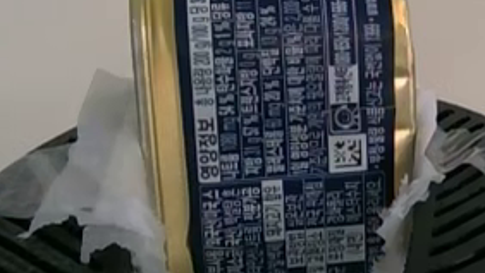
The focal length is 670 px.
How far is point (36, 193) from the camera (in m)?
0.098
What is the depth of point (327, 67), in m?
0.108
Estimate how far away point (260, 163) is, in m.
0.107
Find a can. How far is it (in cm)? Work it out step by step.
Pixel: (272, 64)
Endpoints: (152, 195), (407, 172)
Size in the image = √((407 − 152)² + (195 − 172)²) = 256 px
Actual size ≈ 4.1 cm
Distance = focal length × actual size ÷ size in the image = 670 × 4.1 ÷ 256 = 10.7 cm
